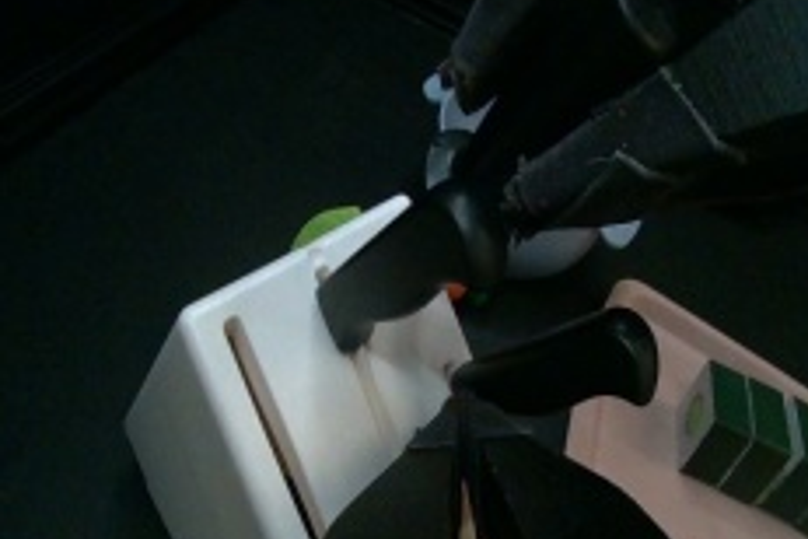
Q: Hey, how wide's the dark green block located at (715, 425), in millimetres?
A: 38 millimetres
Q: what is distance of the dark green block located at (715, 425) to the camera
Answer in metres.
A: 0.289 metres
